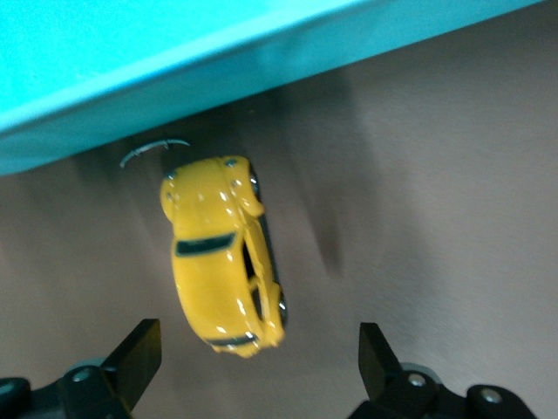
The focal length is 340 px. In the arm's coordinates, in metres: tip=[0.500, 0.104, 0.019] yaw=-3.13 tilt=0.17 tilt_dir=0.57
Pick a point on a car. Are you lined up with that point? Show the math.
Car: pixel (223, 253)
Where the gripper would land: (260, 341)
Error right in the image ≈ -0.014 m
Error up in the image ≈ 0.046 m
Image right, in the arm's axes = (cos(yaw), sin(yaw)) = (cos(-3.13), sin(-3.13)) = (-1.000, -0.012)
Image up, in the arm's axes = (-sin(yaw), cos(yaw)) = (0.012, -1.000)
Move = error right × image right + error up × image up = -0.014 × (-1.000, -0.012) + 0.046 × (0.012, -1.000) = (0.015, -0.046) m
Target = tip + move = (0.500, 0.104) + (0.015, -0.046) = (0.515, 0.058) m
Distance to move = √(0.015² + (-0.046)²) = 0.048 m
Lined up (within 0.02 m)? 0.048 ≥ 0.02, so no
